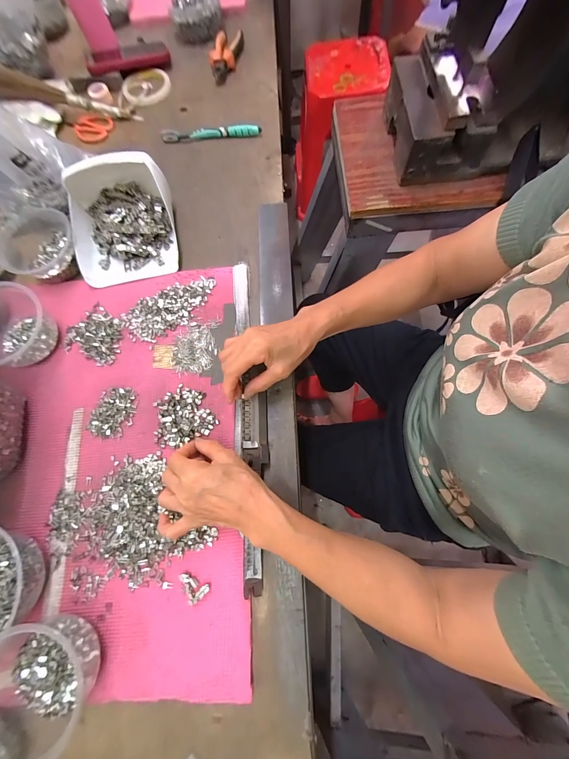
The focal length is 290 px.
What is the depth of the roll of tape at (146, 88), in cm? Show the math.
Endpoints: (121, 87), (171, 87)
True size ≈ 10.4 cm
Size in pixels = 171 - 121 = 50 px
Depth = focal length · true size / size in pixels = 290 · 10.4 / 50 = 60.3 cm
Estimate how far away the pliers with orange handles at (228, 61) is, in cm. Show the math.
Endpoints: (239, 30), (218, 85)
True size ≈ 12.4 cm
Size in pixels = √((239 - 218)² + (85 - 30)²) = 59 px
Depth = focal length · true size / size in pixels = 290 · 12.4 / 59 = 60.9 cm
